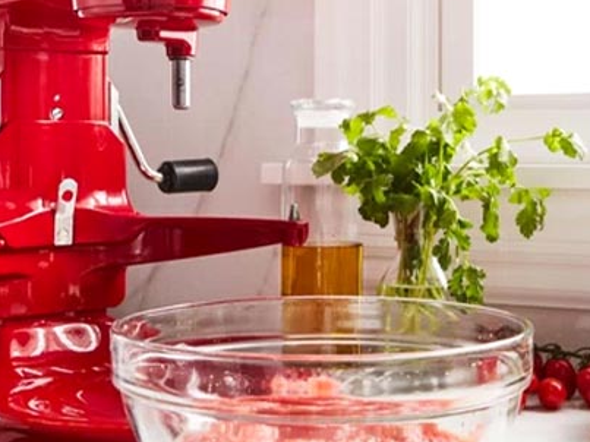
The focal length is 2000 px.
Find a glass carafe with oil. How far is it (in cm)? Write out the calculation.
Pixel: (319, 207)
Opposite edges: (314, 100), (322, 293)
Apparent size = sqrt((322 - 314)**2 + (293 - 100)**2) = 193 px
Actual size ~ 13.2 cm
Depth = focal length * actual size / apparent size = 2000 * 13.2 / 193 = 136.8 cm
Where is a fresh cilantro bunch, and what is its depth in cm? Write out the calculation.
Pixel: (442, 185)
Opposite edges: (312, 170), (548, 192)
Apparent size = sqrt((548 - 312)**2 + (192 - 170)**2) = 237 px
Actual size ~ 15.9 cm
Depth = focal length * actual size / apparent size = 2000 * 15.9 / 237 = 134.2 cm
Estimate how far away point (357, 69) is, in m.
1.541
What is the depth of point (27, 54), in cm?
133.9
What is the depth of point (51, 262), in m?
1.296
